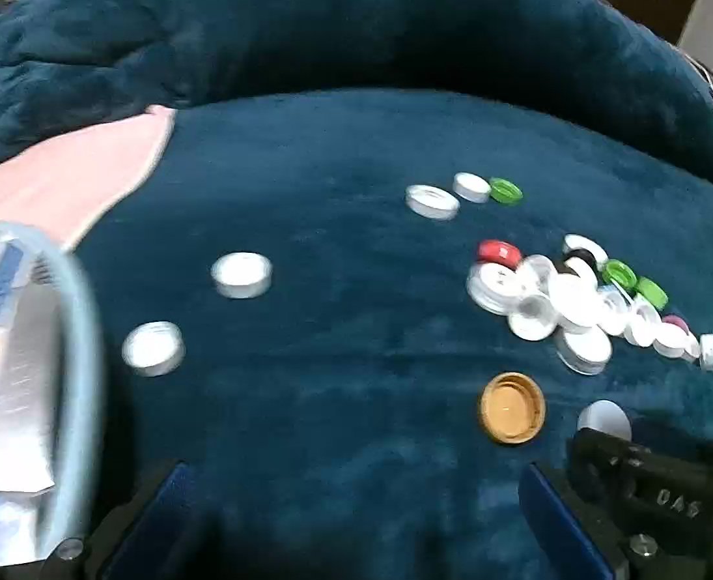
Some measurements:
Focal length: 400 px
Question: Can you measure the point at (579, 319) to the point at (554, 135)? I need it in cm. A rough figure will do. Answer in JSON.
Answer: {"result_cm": 39}

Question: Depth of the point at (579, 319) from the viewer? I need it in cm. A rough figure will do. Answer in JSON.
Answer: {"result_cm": 22}

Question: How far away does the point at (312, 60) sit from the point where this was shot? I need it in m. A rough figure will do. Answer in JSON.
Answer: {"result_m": 0.45}

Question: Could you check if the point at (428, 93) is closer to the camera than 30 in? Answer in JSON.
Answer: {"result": true}

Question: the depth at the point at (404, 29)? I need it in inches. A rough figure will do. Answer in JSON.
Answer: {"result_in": 17}

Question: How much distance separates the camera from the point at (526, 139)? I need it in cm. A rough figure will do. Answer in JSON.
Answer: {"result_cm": 47}

